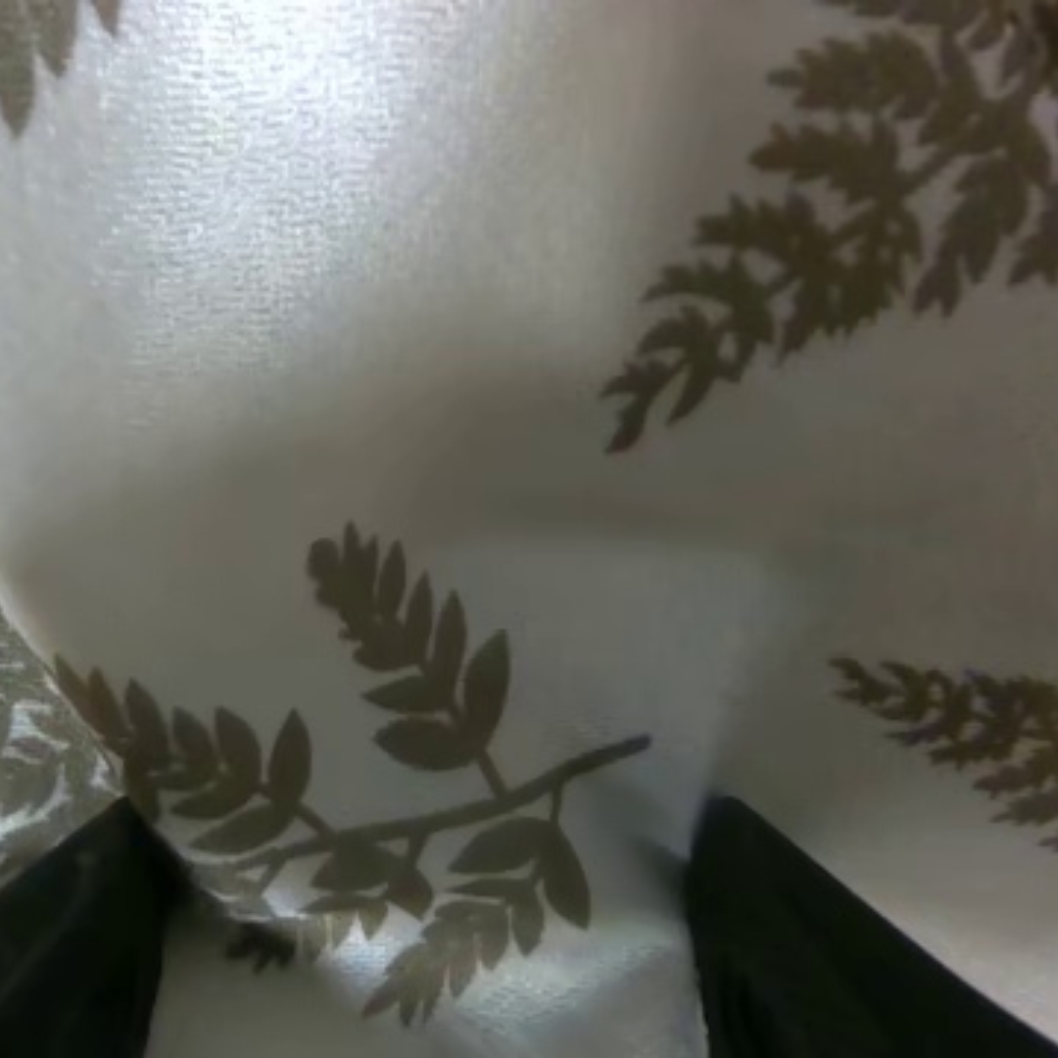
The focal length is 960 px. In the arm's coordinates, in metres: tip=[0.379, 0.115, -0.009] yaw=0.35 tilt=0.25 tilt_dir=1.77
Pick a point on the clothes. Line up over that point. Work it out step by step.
Clothes: pixel (465, 383)
Where the gripper would land: (424, 875)
Error right in the picture ≈ 0.003 m
Error up in the picture ≈ 0.049 m
Picture right, in the arm's axes = (cos(yaw), sin(yaw)) = (cos(0.35), sin(0.35)) = (0.939, 0.343)
Picture up, in the arm's axes = (-sin(yaw), cos(yaw)) = (-0.343, 0.939)
Move = error right * picture right + error up * picture up = 0.003 * (0.939, 0.343) + 0.049 * (-0.343, 0.939) = (-0.014, 0.047) m
New position = tip + move = (0.379, 0.115) + (-0.014, 0.047) = (0.365, 0.162) m
Length of the move = sqrt((-0.014)^2 + 0.047^2) = 0.049 m
Lined up before the move (within 0.02 m)? 0.049 >= 0.02, so no
